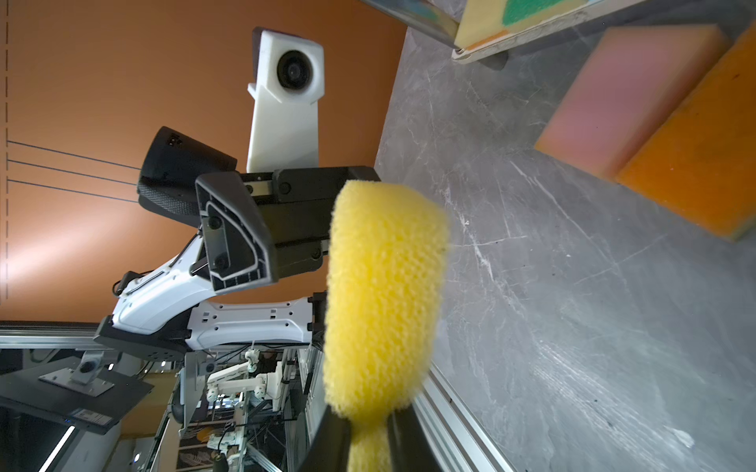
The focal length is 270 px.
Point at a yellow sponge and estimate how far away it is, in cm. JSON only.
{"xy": [358, 376], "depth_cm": 6.6}
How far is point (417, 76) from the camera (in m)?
0.575
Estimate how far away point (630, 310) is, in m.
0.201
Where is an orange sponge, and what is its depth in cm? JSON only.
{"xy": [670, 176], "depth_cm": 17.8}
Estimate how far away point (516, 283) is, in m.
0.289
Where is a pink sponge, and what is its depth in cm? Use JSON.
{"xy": [647, 64], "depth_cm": 19.1}
